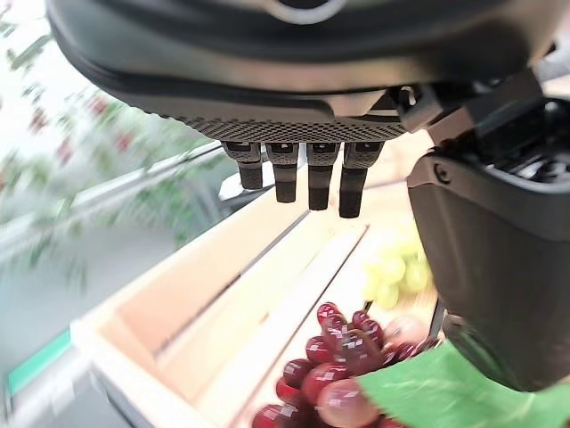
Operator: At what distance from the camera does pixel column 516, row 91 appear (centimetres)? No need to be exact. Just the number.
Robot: 5
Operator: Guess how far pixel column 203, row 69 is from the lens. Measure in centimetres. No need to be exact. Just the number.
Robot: 5
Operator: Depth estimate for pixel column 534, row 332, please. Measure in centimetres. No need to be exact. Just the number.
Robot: 7
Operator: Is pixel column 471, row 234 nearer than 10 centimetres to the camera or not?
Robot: yes
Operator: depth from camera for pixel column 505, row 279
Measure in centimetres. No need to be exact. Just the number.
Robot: 7
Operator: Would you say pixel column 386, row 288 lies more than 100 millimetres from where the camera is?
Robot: yes
